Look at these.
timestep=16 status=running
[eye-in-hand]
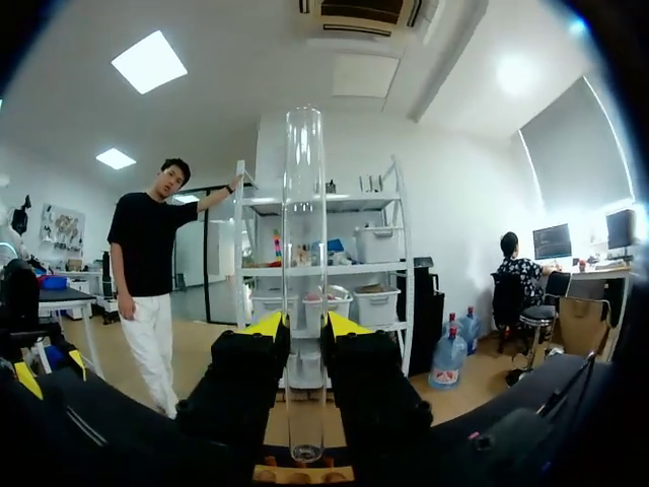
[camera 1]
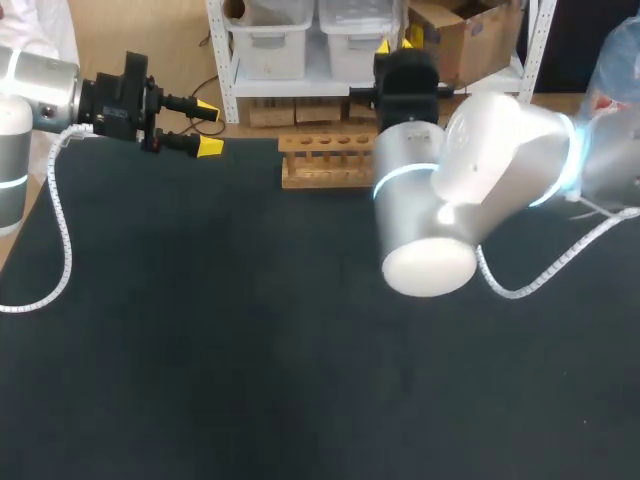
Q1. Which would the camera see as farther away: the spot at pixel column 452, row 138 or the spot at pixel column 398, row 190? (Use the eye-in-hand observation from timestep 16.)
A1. The spot at pixel column 452, row 138

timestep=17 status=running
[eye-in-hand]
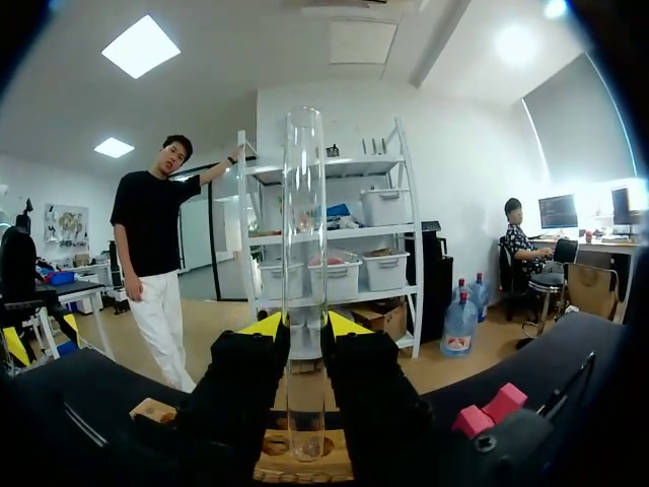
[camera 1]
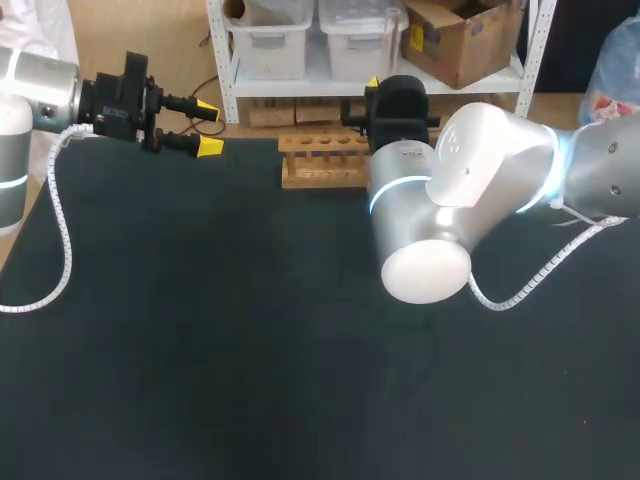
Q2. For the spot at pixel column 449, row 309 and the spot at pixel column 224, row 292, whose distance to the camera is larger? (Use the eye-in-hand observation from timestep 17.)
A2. The spot at pixel column 224, row 292

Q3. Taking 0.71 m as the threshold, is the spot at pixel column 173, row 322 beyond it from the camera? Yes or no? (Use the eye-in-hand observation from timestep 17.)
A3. Yes

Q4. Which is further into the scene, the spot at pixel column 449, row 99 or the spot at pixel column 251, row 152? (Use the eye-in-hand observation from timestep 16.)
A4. The spot at pixel column 251, row 152

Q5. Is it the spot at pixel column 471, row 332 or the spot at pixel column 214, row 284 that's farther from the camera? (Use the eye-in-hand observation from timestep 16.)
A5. The spot at pixel column 214, row 284

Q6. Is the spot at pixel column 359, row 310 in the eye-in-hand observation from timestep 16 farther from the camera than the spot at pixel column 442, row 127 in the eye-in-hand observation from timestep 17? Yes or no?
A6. No

